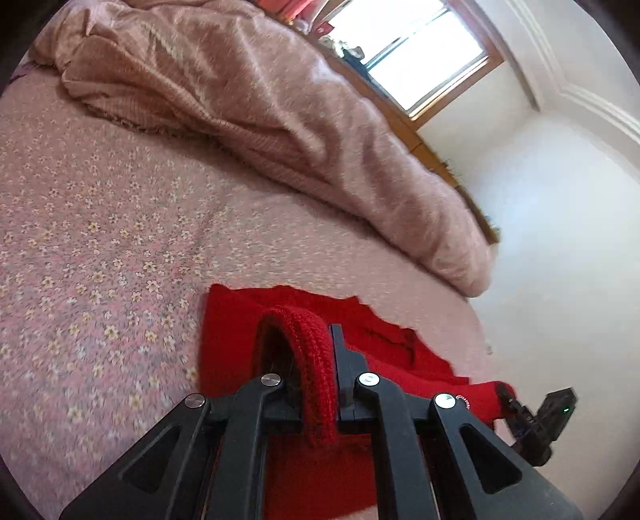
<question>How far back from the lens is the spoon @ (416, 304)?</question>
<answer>Not in this picture.</answer>
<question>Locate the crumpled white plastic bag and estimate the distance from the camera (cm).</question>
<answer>No crumpled white plastic bag visible.</answer>
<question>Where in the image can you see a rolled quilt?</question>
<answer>(280, 120)</answer>
